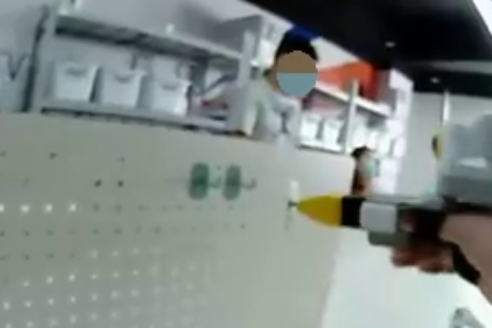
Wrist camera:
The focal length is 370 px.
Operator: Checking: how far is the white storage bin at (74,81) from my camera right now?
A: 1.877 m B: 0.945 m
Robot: A
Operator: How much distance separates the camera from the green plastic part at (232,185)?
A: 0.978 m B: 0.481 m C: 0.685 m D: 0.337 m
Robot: B
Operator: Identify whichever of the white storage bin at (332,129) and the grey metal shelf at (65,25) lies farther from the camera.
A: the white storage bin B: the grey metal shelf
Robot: A
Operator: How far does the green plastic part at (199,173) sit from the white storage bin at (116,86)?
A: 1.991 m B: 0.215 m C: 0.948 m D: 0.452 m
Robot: A
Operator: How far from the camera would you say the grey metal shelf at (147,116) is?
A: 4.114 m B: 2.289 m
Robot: B
